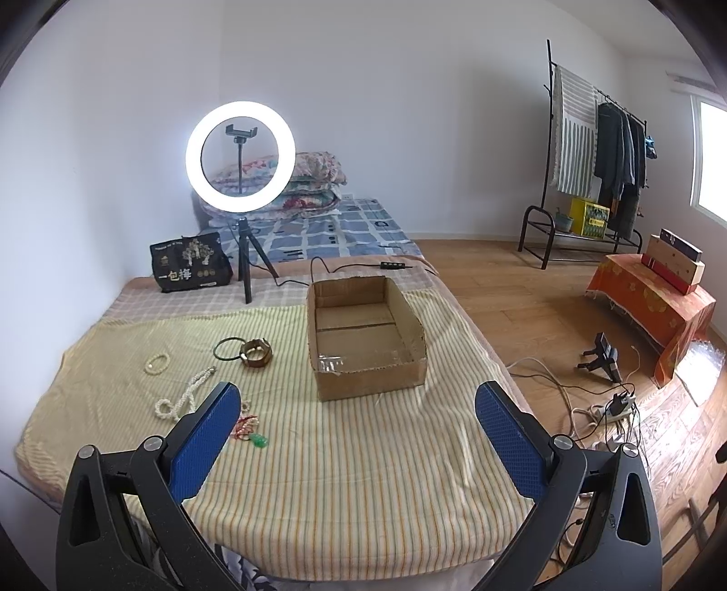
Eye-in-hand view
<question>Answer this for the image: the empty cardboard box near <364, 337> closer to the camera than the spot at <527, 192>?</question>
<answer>Yes.</answer>
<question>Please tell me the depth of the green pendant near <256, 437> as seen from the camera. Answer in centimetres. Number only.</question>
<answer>32.6</answer>
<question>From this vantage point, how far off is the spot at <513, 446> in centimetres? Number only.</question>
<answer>7.1</answer>
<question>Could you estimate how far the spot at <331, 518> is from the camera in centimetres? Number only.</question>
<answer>23.6</answer>
